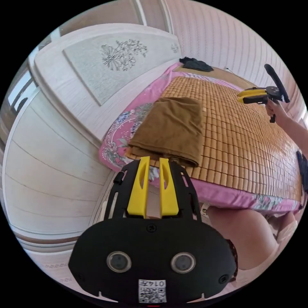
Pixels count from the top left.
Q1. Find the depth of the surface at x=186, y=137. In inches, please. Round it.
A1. 13 inches

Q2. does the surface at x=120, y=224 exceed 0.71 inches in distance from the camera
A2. yes

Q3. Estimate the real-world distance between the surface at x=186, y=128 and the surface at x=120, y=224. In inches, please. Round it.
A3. 15 inches

